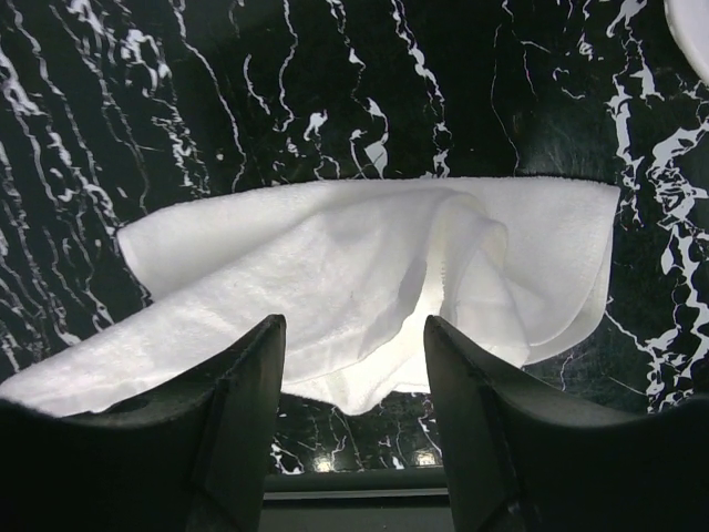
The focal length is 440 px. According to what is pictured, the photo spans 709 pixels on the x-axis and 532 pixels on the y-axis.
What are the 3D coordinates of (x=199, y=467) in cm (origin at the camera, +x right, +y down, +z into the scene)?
(-2.6, 3.2, 7.1)

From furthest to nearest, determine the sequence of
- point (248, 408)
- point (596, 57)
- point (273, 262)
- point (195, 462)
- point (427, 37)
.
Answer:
point (273, 262) → point (427, 37) → point (596, 57) → point (248, 408) → point (195, 462)

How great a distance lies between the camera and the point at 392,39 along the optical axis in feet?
0.876

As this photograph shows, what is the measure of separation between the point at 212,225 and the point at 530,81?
24.0 centimetres

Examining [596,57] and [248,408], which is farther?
[596,57]

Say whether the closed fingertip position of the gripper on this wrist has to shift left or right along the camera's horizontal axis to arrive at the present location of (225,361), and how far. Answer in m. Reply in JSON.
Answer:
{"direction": "left", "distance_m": 0.030}

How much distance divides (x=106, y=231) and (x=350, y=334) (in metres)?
0.244

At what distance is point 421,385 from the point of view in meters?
0.320

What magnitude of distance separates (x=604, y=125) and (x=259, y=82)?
0.222m

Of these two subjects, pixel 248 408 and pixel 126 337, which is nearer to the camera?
pixel 248 408

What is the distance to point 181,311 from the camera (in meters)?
0.305

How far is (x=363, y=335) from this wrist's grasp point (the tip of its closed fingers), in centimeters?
14.7

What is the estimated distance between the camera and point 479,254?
25.9 cm

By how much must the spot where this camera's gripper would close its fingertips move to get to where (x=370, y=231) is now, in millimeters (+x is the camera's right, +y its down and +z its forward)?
(9, -45, 136)

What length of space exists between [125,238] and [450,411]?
316mm

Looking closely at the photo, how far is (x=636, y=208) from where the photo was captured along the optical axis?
0.258 meters

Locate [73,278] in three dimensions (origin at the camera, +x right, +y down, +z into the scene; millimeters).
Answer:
(-271, 8, 408)

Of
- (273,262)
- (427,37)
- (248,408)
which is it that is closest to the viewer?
(248,408)

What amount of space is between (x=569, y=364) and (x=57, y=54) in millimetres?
452

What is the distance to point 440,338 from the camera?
0.124m

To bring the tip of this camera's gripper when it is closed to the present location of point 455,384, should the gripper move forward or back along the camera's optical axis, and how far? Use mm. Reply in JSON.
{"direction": "back", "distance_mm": 45}

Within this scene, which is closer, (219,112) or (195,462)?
(195,462)

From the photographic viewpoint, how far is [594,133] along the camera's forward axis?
252mm

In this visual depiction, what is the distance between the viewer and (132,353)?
1.001 feet

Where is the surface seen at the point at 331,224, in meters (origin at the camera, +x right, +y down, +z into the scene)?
(-0.018, -0.031, 0.290)

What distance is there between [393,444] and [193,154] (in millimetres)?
284

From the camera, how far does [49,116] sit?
35.7 centimetres
